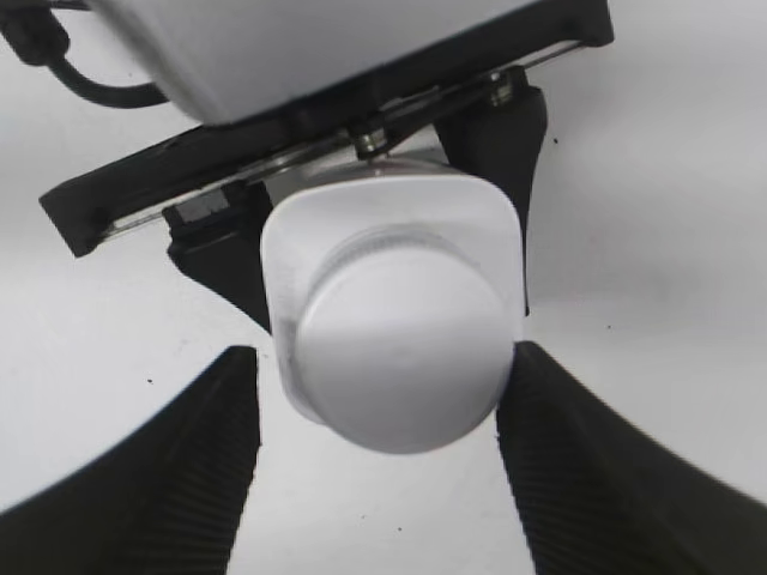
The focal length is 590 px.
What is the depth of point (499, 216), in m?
0.126
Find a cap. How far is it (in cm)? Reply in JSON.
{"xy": [400, 361], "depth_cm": 10.1}
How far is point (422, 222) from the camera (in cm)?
12.2
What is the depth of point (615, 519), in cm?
6.8
